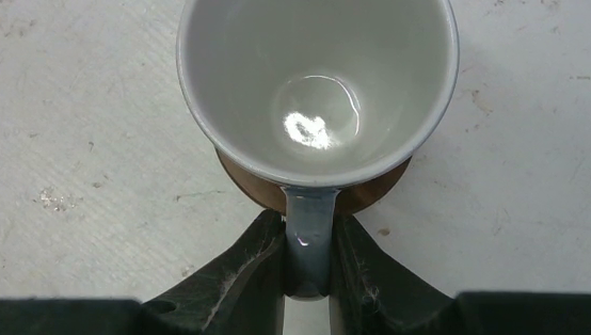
**Between the surface at x=296, y=35 and the surface at x=211, y=258, which is further from where the shot was taken?**
The surface at x=211, y=258

**Find which of the surface at x=214, y=108 and the surface at x=500, y=253 lies farther from the camera.**
The surface at x=500, y=253

**Kindly provide the distance between the surface at x=308, y=216 and the surface at x=478, y=134. (Unit: mm)**
111 millimeters

**From this vantage point, how far off is the surface at x=308, y=216? (Unit: mm)**
130 millimeters

